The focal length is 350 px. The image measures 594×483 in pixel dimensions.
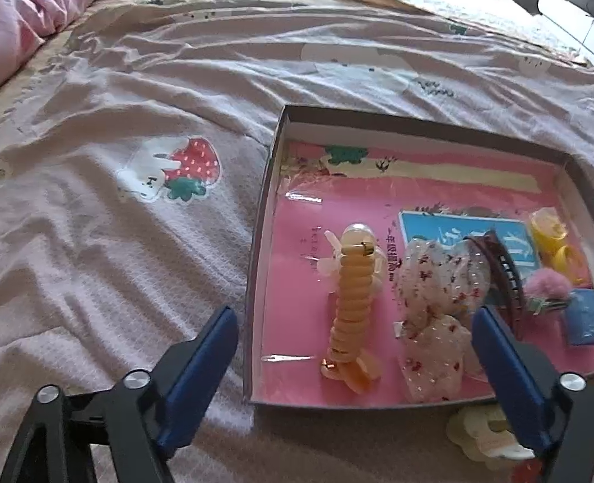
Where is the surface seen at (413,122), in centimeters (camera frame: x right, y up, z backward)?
(10.0, 10.4, -27.6)

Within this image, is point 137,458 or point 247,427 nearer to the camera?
point 137,458

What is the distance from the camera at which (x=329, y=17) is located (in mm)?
465

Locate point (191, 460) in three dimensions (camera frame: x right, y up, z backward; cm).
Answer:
(-5.7, -10.9, -14.3)

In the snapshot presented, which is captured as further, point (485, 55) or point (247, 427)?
point (485, 55)

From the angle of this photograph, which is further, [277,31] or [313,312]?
[277,31]

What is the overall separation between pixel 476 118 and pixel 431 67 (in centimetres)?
11.1

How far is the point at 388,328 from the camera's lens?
20.0 centimetres

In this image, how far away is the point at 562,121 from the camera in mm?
374

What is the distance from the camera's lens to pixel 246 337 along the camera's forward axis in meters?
0.160

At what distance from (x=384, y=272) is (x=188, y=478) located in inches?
6.46

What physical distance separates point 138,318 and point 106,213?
0.097 metres

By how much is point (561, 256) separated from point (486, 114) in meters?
0.220

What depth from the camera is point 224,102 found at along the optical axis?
0.321 m

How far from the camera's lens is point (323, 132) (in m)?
0.288

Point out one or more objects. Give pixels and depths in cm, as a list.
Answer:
- bed (102, 257): 21.8 cm

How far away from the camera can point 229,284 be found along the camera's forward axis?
0.689 feet

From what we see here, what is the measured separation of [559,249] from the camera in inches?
8.83
